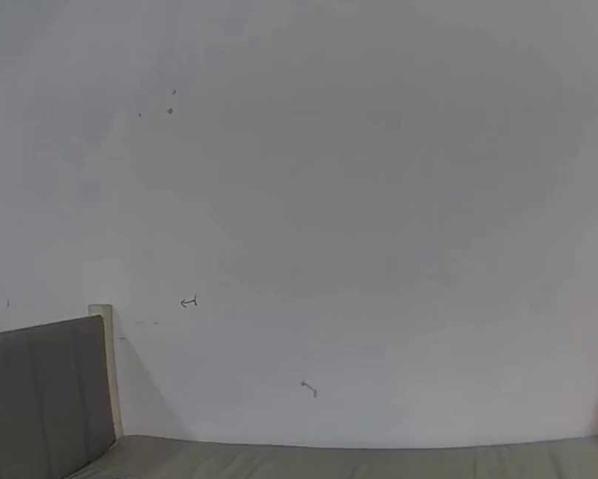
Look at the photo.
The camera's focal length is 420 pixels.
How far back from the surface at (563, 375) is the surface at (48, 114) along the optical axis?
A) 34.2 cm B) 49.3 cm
A

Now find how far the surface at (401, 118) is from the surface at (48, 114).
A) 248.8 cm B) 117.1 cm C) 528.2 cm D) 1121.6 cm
B

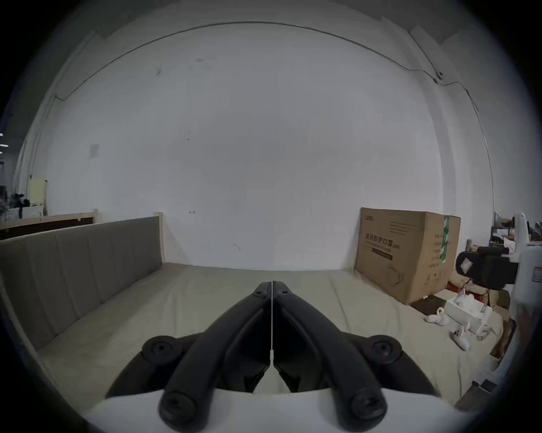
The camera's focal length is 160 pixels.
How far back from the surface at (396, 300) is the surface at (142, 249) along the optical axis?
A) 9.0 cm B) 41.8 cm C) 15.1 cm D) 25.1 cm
C

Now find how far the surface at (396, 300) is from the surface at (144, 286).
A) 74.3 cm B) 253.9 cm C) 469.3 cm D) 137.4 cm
D

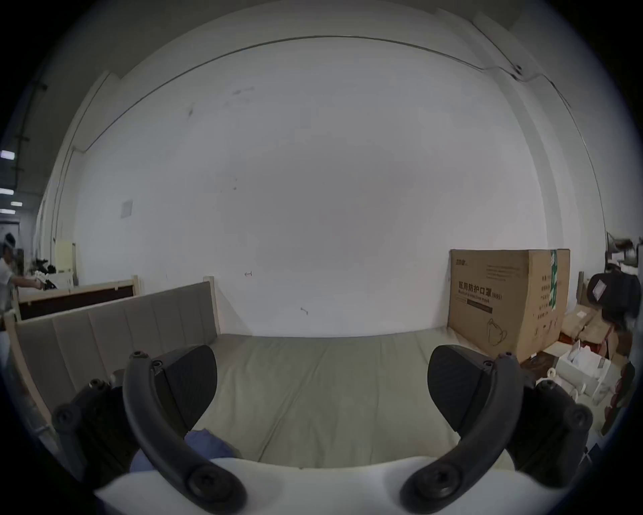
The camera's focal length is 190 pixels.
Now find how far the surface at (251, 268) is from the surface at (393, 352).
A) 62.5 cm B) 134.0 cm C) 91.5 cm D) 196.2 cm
C

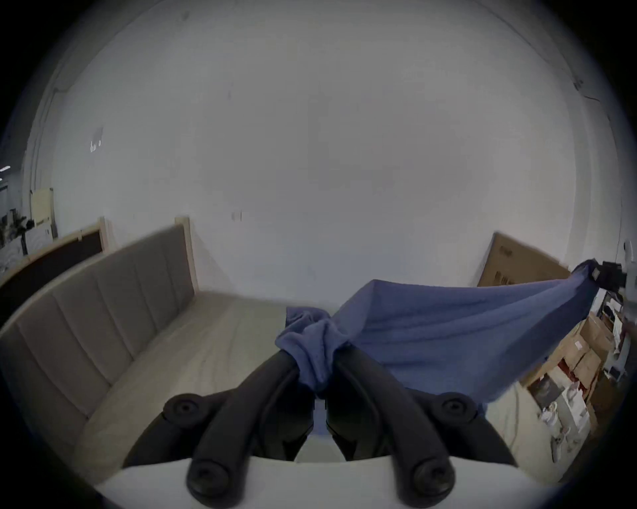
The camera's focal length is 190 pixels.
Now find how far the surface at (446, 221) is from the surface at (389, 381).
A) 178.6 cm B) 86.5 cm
B

